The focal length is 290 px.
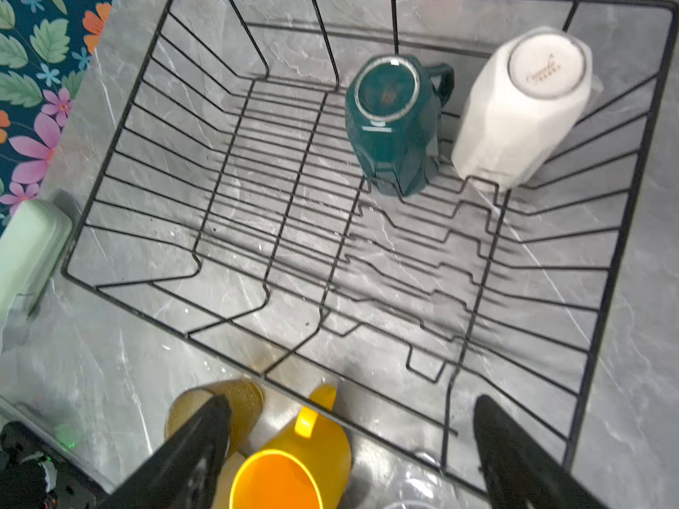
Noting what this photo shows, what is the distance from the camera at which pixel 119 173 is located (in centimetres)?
46.2

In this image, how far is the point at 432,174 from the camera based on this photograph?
0.292 m

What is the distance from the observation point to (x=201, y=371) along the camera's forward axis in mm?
380

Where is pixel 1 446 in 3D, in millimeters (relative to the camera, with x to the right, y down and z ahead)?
(-475, 251, 439)

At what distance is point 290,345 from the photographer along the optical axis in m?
0.351

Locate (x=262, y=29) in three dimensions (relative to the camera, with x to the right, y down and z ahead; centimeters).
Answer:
(-11.1, -30.9, 42.0)

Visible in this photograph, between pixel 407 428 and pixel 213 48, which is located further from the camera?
pixel 213 48

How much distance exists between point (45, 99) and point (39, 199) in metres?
0.218

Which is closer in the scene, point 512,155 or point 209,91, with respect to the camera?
point 512,155

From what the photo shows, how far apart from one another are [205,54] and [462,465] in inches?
23.64

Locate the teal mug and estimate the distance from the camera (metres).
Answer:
[396, 126], 0.202 metres

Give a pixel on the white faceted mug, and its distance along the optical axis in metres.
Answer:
(520,109), 0.185 metres

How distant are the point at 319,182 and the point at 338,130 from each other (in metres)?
0.067

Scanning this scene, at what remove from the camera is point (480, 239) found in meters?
0.305

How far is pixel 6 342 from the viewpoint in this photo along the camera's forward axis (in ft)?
1.486

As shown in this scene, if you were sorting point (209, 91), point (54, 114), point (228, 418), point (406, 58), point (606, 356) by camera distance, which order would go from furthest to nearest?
point (54, 114)
point (209, 91)
point (606, 356)
point (406, 58)
point (228, 418)

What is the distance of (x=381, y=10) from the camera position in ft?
1.213

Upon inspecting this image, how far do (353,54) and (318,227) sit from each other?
218mm

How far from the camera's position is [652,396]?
0.834ft

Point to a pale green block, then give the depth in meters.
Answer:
(17,257), 0.437 meters
